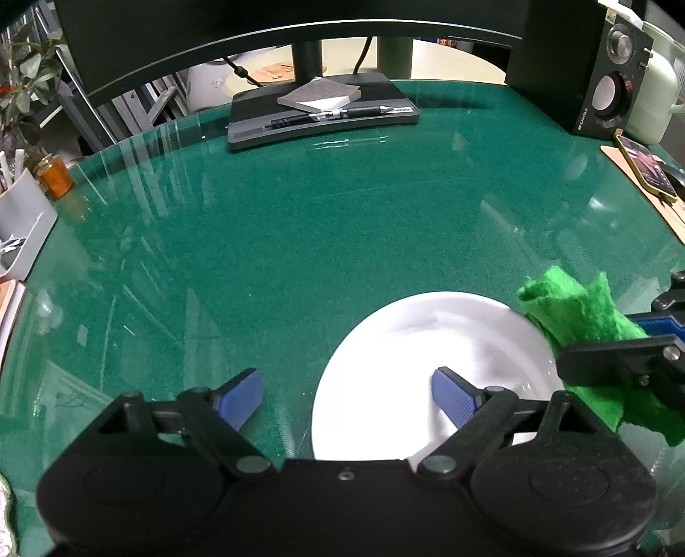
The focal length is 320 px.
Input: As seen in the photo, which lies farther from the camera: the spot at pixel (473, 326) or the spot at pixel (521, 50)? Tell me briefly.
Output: The spot at pixel (521, 50).
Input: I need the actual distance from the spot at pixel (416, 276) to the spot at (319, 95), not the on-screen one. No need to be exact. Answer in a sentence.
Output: It comes to 0.27 meters.
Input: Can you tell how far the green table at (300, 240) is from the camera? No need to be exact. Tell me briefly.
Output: 0.23 meters, roughly.
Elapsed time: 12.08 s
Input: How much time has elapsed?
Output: 12.08 s
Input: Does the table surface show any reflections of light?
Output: Yes, the glossy tabletop shows streaks and patches of reflected light.
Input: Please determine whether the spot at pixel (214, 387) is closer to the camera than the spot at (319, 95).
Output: Yes.
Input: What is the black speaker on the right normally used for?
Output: Playing sound
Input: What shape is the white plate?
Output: Round
